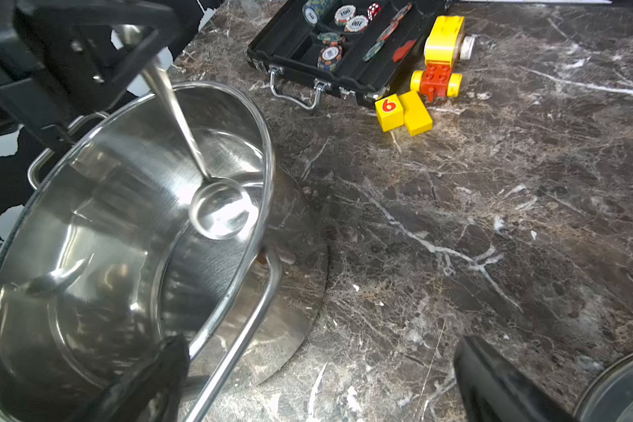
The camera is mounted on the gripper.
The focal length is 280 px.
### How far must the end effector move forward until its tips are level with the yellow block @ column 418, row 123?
~0.288 m.

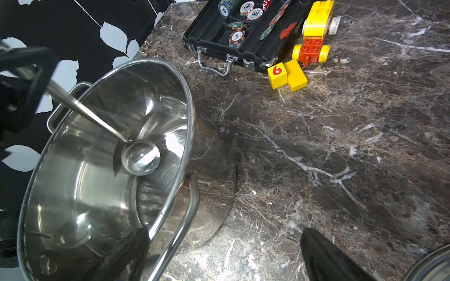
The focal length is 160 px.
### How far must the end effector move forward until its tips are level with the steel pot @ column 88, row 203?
~0.132 m.

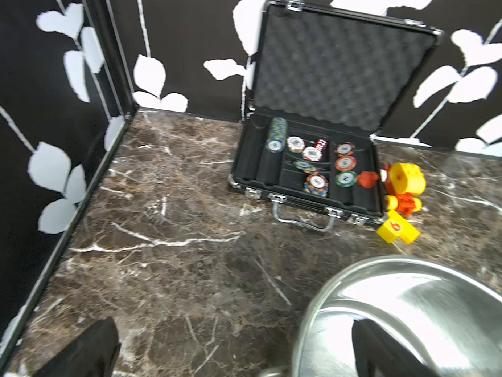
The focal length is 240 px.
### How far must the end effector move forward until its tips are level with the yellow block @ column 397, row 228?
~0.294 m.

